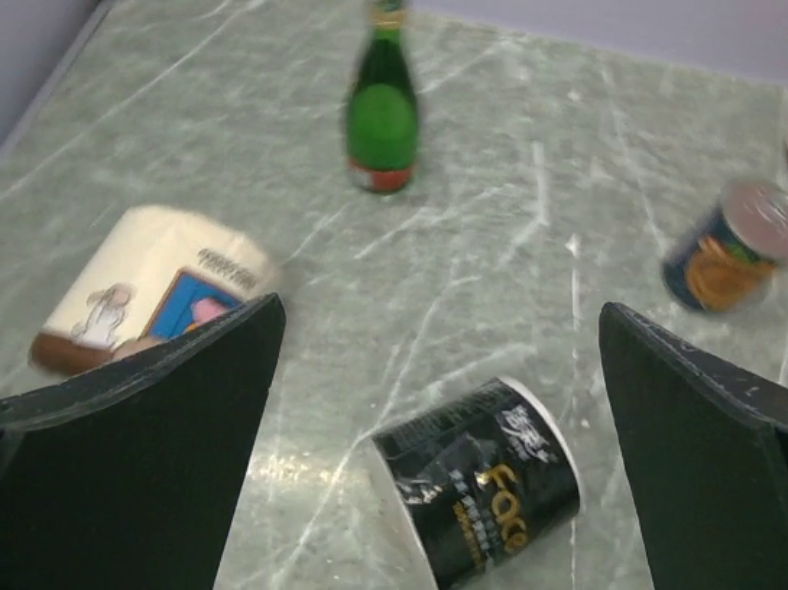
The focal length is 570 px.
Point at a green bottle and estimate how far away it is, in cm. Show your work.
Position in the image: (380, 116)
Opposite edges: (352, 89), (412, 89)
Apparent span = 412 - 352 = 60 px
Physical span: about 4.6 cm
Depth = focal length * physical span / apparent span = 570 * 4.6 / 60 = 43.7 cm
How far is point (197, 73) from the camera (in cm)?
55.9
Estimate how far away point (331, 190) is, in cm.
51.3
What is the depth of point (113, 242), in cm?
35.3
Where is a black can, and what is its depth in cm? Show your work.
Position in the image: (473, 477)
Opposite edges: (442, 407), (512, 556)
Apparent span = sqrt((512 - 442)^2 + (556 - 407)^2) = 165 px
Physical span: about 9.3 cm
Depth = focal length * physical span / apparent span = 570 * 9.3 / 165 = 32.1 cm
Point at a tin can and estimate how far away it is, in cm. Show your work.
Position in the image: (754, 234)
Opposite edges: (704, 217), (769, 281)
Apparent span = sqrt((769 - 704)^2 + (281 - 217)^2) = 91 px
Physical span: about 7.1 cm
Depth = focal length * physical span / apparent span = 570 * 7.1 / 91 = 44.5 cm
